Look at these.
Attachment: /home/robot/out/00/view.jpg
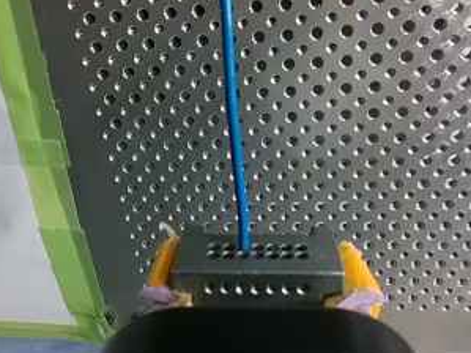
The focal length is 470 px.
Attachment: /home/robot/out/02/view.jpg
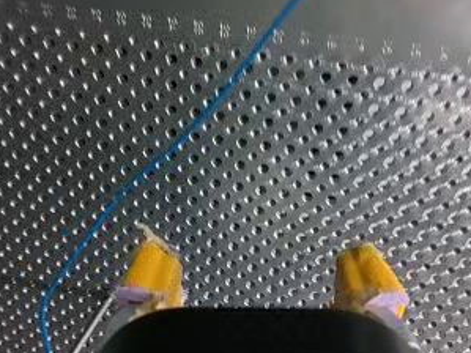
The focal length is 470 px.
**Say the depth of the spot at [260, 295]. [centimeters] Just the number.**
45.1

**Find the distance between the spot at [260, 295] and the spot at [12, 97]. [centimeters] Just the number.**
28.2

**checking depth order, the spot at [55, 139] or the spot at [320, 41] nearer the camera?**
spot at [320, 41]

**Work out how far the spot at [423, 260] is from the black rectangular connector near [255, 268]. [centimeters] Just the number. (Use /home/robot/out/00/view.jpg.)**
33.3

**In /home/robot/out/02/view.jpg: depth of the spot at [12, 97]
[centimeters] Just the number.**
41.0

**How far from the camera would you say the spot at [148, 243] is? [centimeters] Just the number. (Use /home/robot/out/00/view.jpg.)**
44.3

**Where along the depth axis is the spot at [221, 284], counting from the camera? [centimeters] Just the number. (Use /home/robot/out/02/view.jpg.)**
45.1

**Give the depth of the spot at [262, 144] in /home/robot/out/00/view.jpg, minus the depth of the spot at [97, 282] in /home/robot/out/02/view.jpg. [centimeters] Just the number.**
-10.4

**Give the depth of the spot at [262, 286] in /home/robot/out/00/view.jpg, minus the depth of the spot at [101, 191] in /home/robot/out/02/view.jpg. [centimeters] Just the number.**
-32.1

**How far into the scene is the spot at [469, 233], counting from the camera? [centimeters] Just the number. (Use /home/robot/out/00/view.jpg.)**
38.2

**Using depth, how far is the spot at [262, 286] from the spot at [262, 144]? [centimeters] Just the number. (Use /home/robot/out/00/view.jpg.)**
26.6

